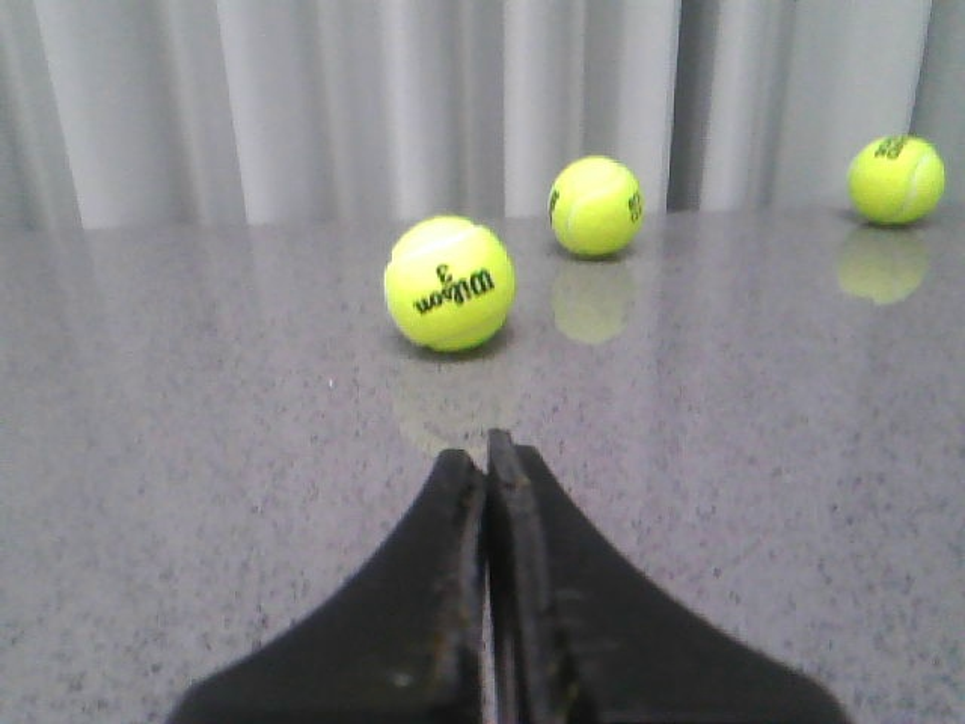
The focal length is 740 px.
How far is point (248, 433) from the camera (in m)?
0.328
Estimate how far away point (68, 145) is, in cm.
63.0
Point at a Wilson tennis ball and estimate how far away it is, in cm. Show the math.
Pixel: (594, 195)
Edge pixels: (596, 156), (596, 255)
Size in pixels = 255 - 156 = 99 px
True size ≈ 7.1 cm
Distance = focal length · true size / size in pixels = 740 · 7.1 / 99 = 53.1 cm
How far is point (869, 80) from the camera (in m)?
0.636
